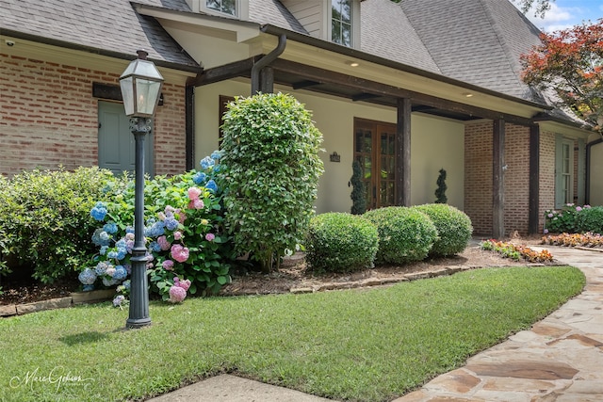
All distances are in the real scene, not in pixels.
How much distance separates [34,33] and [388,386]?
19.3 feet

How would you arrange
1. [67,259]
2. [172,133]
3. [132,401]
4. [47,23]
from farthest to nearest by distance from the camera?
1. [172,133]
2. [47,23]
3. [67,259]
4. [132,401]

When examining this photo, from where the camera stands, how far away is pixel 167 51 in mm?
7754

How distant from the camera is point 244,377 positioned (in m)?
3.14

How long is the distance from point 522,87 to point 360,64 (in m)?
6.04

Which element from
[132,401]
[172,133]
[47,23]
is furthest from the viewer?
[172,133]

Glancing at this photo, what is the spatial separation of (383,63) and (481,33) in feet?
24.8

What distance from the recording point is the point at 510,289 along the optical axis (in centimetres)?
551

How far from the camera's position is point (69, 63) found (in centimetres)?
699

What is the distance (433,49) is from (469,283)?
9794mm

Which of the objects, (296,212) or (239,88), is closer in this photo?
(296,212)

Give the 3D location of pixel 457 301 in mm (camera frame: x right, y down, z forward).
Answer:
(1533, 991, 4949)

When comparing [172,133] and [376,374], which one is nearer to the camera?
[376,374]

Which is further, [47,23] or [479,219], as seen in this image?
[479,219]

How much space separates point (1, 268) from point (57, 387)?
2.56m

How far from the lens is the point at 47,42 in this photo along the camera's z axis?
6254 millimetres

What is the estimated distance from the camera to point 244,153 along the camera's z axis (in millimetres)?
5723

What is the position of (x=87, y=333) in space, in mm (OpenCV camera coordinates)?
(-1664, 1031, 3908)

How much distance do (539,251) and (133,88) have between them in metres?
7.44

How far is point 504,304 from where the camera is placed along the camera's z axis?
4.85 metres

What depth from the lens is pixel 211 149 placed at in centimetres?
862

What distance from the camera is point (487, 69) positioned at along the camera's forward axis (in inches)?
506

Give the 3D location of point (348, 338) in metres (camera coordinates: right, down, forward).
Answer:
(0.35, 1.03, 3.75)
